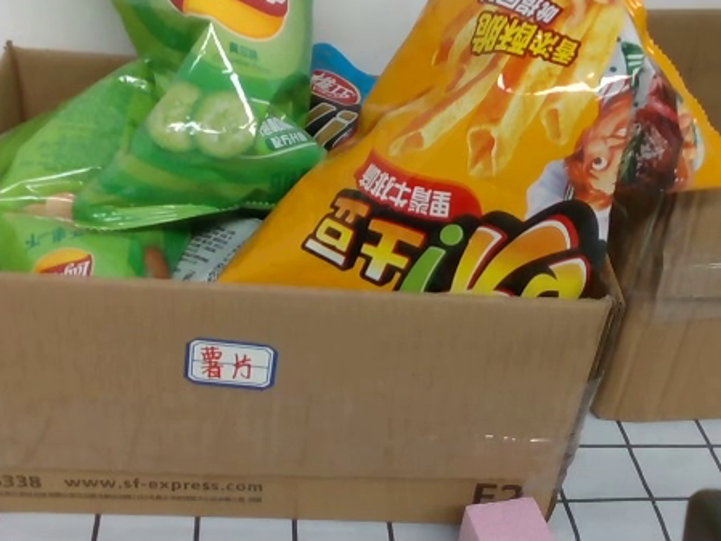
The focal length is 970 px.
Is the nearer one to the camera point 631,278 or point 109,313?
point 109,313

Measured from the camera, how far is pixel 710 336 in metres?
0.522

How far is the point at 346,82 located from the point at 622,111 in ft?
0.629

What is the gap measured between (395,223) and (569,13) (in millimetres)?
111

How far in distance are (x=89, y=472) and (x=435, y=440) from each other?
156 millimetres

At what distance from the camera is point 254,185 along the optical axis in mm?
431

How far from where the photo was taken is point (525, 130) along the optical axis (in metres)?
0.389

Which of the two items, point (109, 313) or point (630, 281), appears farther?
point (630, 281)

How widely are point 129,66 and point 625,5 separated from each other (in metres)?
0.256

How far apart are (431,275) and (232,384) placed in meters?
0.094

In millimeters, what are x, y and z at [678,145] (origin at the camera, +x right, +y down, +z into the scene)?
(140, -55, 430)

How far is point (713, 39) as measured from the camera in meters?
0.636

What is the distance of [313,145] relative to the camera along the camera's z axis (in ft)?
1.453

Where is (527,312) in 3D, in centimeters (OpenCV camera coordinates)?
(6.6, 1.7, 38.1)

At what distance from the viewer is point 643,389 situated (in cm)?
53.8

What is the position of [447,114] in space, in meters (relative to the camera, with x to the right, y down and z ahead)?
(0.035, -0.063, 0.393)

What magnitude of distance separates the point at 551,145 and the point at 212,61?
0.528 ft

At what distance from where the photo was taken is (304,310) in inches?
14.87

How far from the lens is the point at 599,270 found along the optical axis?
0.410 m

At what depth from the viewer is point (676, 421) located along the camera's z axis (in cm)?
54.9
